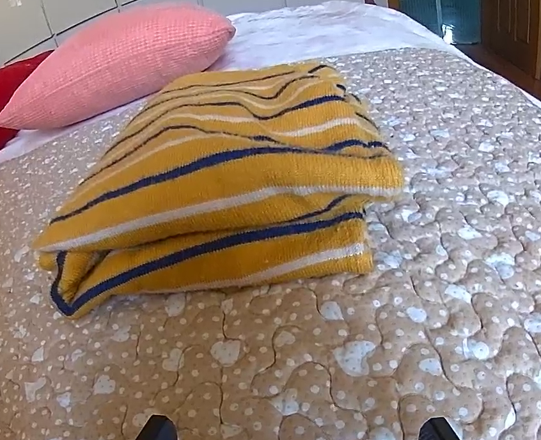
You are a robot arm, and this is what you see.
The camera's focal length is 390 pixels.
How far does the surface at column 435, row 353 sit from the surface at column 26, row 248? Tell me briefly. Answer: Around 33.8 centimeters, point to point.
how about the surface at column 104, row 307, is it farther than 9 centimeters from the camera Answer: Yep.
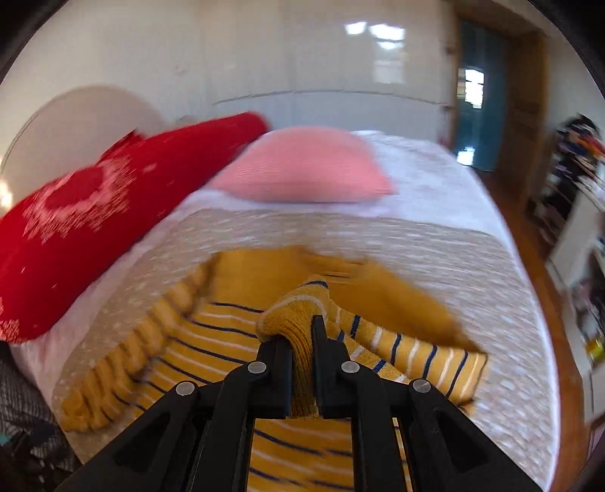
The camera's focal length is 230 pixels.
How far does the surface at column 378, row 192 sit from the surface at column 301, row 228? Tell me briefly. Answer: Around 19.4 centimeters, point to point.
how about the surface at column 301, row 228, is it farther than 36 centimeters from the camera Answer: Yep.
